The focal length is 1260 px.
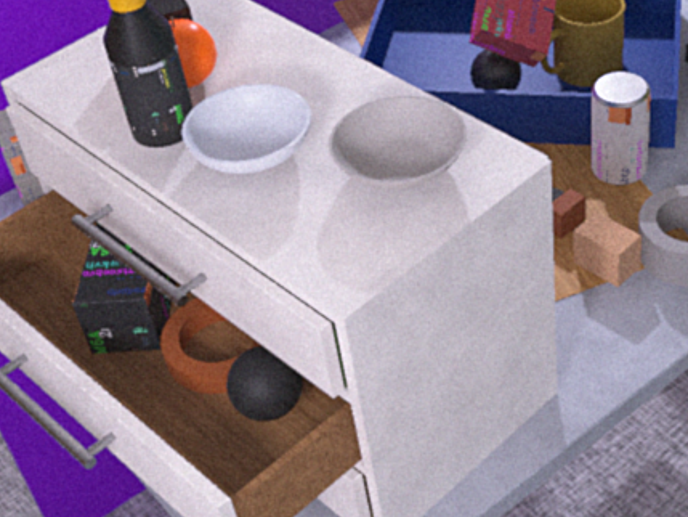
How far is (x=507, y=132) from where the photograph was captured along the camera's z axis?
5.063ft

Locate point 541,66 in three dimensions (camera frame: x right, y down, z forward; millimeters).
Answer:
(261, -255, 1655)

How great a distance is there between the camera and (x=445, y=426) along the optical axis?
1131 millimetres

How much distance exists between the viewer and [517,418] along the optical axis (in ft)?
4.010

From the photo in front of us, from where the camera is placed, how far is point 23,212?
50.99 inches

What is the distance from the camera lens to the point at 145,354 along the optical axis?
1.221m

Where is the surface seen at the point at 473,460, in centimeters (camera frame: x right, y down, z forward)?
(12.3, 19.2, 119.8)

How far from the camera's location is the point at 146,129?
1.123 m

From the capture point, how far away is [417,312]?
1017mm

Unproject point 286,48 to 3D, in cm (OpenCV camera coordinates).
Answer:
(-5.5, -20.2, 122.5)

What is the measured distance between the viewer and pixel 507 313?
1.118 m

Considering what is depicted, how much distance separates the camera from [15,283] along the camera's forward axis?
131.8cm
